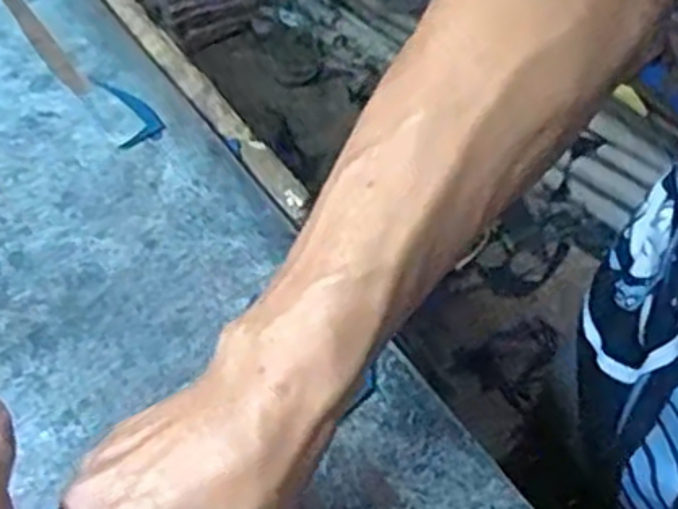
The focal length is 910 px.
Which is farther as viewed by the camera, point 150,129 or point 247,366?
point 150,129

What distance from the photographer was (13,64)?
59.8cm

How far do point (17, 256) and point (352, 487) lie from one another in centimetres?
23.5

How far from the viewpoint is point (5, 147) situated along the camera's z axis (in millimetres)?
561

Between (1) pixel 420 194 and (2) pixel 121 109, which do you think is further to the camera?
(2) pixel 121 109

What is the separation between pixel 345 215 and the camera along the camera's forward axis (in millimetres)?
336

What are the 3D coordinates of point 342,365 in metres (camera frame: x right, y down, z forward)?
(0.001, 0.039, 0.319)

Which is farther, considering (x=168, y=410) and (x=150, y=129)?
(x=150, y=129)

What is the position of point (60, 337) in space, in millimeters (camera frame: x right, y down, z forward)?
(-147, 44, 485)

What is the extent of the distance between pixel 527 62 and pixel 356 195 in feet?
0.251

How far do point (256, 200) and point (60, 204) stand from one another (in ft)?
0.375

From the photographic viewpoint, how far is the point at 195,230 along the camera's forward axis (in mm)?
512

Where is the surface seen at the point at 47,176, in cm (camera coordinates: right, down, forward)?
(-17.1, -4.5, 54.4)

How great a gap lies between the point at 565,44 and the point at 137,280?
27.2cm

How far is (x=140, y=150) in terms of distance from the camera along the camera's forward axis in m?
0.545

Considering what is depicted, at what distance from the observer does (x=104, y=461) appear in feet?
1.106

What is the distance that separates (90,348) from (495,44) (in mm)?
269

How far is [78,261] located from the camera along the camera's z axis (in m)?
0.511

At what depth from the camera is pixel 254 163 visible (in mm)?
541

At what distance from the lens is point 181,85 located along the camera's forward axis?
0.579m

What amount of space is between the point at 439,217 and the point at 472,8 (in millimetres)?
76
